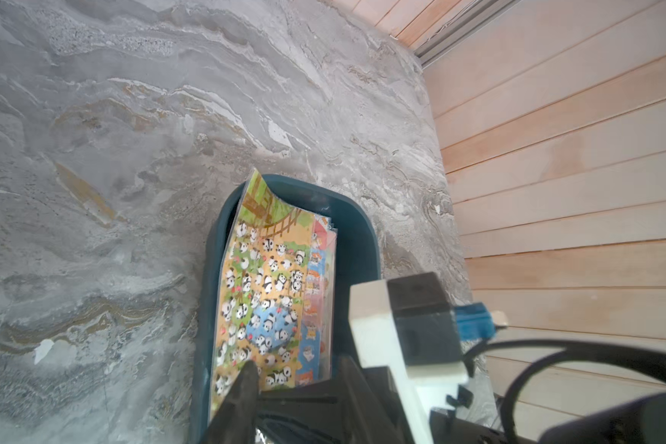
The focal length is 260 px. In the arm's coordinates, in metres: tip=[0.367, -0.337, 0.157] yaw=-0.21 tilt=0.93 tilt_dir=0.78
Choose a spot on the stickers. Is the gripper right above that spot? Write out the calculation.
Stickers: pixel (268, 274)
Spot straight below the gripper: (218, 340)
Gap right in the picture ~ 0.041 m
Gap up in the picture ~ 0.041 m
Picture right, in the arm's axes = (cos(yaw), sin(yaw)) = (cos(-0.21), sin(-0.21)) = (0.978, -0.208)
Picture up, in the arm's axes = (-sin(yaw), cos(yaw)) = (0.208, 0.978)
Move = gap right * picture right + gap up * picture up = 0.041 * (0.978, -0.208) + 0.041 * (0.208, 0.978) = (0.049, 0.032) m
Goal = tip + move = (0.367, -0.337) + (0.049, 0.032) = (0.416, -0.305) m
Distance to move = sqrt(0.049**2 + 0.032**2) = 0.059 m
Lined up (within 0.02 m)? 0.059 >= 0.02, so no
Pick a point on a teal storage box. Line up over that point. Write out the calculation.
Teal storage box: pixel (358, 234)
Spot straight below the gripper: (218, 340)
Gap right in the picture ~ 0.126 m
Gap up in the picture ~ 0.078 m
Picture right, in the arm's axes = (cos(yaw), sin(yaw)) = (cos(-0.21), sin(-0.21)) = (0.978, -0.208)
Picture up, in the arm's axes = (-sin(yaw), cos(yaw)) = (0.208, 0.978)
Move = gap right * picture right + gap up * picture up = 0.126 * (0.978, -0.208) + 0.078 * (0.208, 0.978) = (0.139, 0.050) m
Goal = tip + move = (0.367, -0.337) + (0.139, 0.050) = (0.506, -0.287) m
Distance to move = sqrt(0.139**2 + 0.050**2) = 0.148 m
Already lined up (within 0.02 m)? 0.148 >= 0.02, so no
